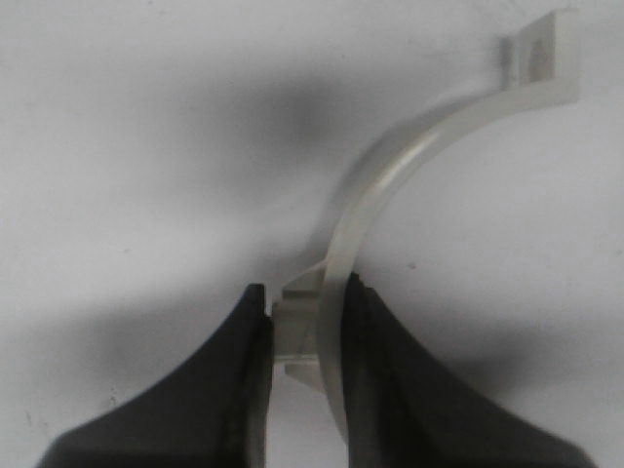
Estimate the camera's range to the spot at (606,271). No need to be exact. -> Roughly 15 cm from the viewpoint.
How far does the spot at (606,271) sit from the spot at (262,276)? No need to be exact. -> Around 11 cm, point to point.
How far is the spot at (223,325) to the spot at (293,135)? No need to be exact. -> Just about 6 cm.
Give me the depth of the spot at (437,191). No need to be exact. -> Maybe 14 cm.
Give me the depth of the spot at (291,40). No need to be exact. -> Maybe 13 cm.
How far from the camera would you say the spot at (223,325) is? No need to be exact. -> 10 cm.
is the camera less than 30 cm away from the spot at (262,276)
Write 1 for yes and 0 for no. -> 1
